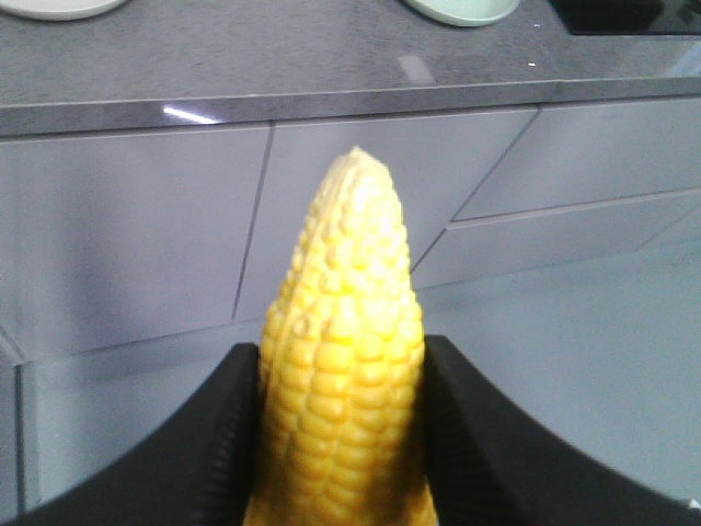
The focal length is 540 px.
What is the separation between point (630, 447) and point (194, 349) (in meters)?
1.125

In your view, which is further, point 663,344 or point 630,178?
point 663,344

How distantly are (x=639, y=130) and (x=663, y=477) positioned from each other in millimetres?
967

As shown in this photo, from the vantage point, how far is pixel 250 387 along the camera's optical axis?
107mm

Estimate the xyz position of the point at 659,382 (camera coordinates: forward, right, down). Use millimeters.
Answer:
(1510, 885, 415)

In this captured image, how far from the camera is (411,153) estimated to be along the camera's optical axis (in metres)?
0.774

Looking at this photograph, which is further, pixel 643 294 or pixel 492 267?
pixel 643 294

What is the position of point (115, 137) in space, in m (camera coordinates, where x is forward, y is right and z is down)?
(0.580, -0.239, -0.102)

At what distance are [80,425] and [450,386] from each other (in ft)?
4.032

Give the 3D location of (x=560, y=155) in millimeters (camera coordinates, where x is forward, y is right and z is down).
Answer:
(909, 367, -131)

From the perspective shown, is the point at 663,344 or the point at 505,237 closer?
the point at 505,237

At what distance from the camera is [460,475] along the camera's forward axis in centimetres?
8.8

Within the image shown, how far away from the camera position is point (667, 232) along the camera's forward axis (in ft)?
4.948

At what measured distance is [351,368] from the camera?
10.2cm

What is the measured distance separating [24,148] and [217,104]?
201 mm

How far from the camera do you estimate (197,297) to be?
1.013 meters

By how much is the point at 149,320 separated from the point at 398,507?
101.7 cm

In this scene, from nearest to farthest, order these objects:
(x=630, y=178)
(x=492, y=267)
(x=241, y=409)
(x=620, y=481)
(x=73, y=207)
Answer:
(x=620, y=481) < (x=241, y=409) < (x=73, y=207) < (x=630, y=178) < (x=492, y=267)

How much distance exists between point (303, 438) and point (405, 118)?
24.72 inches

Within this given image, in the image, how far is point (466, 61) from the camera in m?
0.687

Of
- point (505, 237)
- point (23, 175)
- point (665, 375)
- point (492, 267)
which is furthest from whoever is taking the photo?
point (665, 375)

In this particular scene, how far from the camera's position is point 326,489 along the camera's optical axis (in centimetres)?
10.4

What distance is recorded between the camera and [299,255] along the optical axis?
11.4cm
